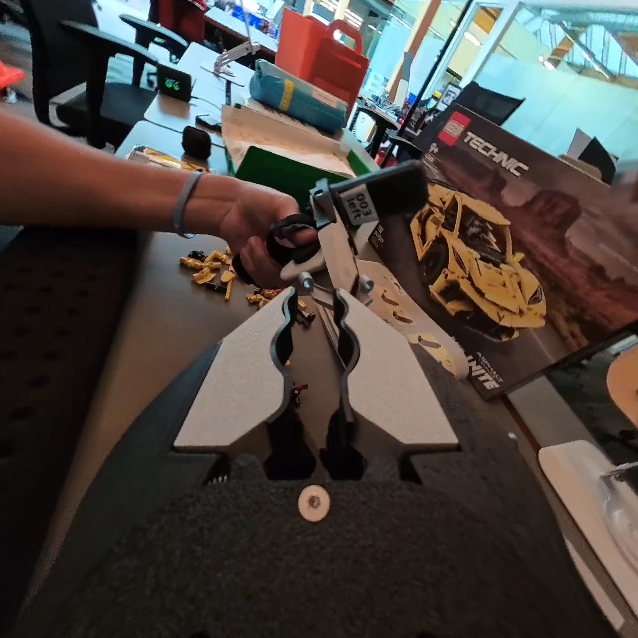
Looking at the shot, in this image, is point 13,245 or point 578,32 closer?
point 13,245

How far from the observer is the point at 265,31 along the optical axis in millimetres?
2928

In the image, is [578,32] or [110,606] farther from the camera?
[578,32]

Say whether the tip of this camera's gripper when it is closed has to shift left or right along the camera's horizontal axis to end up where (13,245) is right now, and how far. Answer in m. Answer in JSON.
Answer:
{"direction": "left", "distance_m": 0.275}

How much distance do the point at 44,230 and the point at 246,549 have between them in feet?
1.20

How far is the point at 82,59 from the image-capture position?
0.98 meters

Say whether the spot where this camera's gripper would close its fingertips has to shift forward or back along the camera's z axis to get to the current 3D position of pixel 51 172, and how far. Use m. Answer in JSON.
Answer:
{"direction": "forward", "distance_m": 0.094}

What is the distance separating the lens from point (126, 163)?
0.894ft

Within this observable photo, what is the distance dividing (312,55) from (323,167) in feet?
2.89

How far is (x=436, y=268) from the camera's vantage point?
1.476ft

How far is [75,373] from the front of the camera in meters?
0.20

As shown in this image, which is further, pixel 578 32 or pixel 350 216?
pixel 578 32

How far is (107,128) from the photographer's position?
94.2 centimetres

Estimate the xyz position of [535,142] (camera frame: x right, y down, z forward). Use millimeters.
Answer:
(2871, -2342, 3549)

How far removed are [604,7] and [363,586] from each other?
18.428ft

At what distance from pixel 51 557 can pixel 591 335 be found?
1.591 ft

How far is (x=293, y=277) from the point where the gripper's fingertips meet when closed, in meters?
0.06

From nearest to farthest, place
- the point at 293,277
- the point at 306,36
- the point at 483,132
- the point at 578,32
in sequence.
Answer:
1. the point at 293,277
2. the point at 483,132
3. the point at 306,36
4. the point at 578,32

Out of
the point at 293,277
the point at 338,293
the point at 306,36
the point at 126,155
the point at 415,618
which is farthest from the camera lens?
the point at 306,36

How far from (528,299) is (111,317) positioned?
1.522 feet

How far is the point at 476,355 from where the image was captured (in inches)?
15.55

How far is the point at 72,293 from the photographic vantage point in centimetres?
23.1

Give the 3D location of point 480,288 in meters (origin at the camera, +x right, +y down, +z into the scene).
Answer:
(0.235, -0.045, 0.389)

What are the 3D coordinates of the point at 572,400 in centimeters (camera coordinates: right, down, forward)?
(175.2, 56.3, 184.9)

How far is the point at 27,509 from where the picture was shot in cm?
14.7

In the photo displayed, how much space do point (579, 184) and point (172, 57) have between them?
75.55 inches

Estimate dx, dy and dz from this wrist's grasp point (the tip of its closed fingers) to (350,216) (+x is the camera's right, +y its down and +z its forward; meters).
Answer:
(0.035, -0.095, 0.137)
